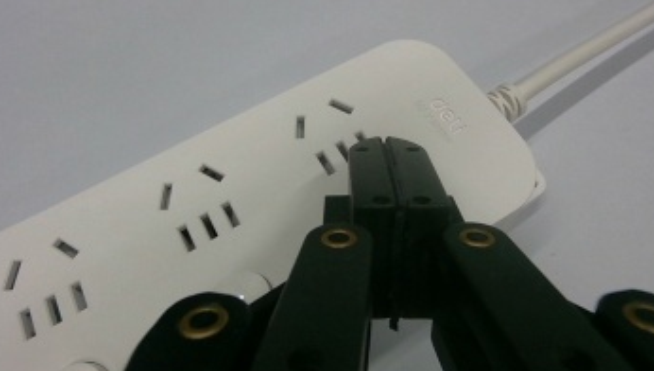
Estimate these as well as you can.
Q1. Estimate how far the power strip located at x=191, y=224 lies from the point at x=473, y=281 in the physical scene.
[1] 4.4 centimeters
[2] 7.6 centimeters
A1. [2] 7.6 centimeters

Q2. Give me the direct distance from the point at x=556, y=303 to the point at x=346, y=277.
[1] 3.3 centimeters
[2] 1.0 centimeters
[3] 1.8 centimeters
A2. [1] 3.3 centimeters

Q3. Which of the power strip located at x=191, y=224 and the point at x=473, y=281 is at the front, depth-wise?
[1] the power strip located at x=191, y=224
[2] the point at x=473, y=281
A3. [2] the point at x=473, y=281

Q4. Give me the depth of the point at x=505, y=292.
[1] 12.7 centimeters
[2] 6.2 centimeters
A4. [2] 6.2 centimeters

